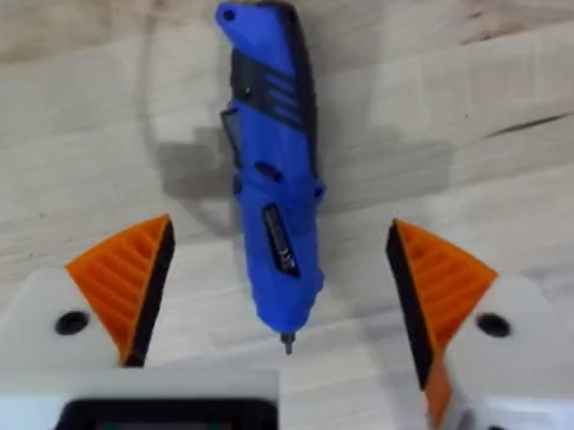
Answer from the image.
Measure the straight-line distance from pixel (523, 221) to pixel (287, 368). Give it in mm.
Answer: approx. 207 mm
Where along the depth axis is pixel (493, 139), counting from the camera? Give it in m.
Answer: approx. 0.293 m
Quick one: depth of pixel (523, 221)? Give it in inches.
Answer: approx. 12.5 in
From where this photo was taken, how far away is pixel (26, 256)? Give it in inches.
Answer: approx. 11.7 in
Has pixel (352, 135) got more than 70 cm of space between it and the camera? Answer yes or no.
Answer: no
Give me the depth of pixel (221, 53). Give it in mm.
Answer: approx. 259 mm
